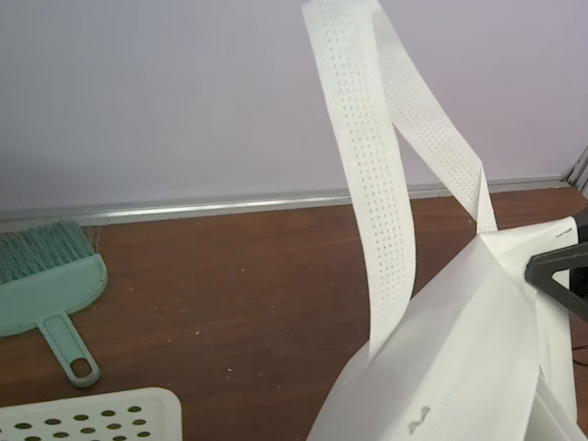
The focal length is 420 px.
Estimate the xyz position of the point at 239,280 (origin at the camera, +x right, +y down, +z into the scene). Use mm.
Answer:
(-55, 66, 498)

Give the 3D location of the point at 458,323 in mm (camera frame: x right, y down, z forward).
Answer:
(60, 36, 142)

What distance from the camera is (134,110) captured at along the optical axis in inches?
20.98

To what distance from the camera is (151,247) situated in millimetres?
529

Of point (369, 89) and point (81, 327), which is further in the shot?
point (81, 327)

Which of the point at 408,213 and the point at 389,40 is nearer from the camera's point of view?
the point at 408,213

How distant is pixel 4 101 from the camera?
1.635 feet

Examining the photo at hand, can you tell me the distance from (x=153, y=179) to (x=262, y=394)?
11.86 inches

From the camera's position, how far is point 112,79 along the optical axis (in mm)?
508

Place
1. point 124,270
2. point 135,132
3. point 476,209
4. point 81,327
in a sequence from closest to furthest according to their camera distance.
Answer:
point 476,209 < point 81,327 < point 124,270 < point 135,132

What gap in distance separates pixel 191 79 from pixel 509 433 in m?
0.489

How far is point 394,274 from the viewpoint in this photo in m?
0.163

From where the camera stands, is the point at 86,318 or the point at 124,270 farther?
the point at 124,270

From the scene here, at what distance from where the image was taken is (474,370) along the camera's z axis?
126 millimetres

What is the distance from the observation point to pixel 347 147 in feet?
0.520

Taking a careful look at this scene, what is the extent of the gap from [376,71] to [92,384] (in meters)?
0.362

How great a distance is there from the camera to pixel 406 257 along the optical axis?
0.534 ft

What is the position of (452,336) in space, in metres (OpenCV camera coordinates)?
(0.054, 0.038, 0.134)

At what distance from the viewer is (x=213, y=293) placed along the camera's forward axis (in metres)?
0.484

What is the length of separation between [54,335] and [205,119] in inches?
10.34

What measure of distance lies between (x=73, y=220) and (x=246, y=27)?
273mm

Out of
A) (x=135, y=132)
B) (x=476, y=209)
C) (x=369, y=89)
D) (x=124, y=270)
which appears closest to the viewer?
(x=369, y=89)

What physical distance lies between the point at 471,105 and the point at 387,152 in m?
0.536
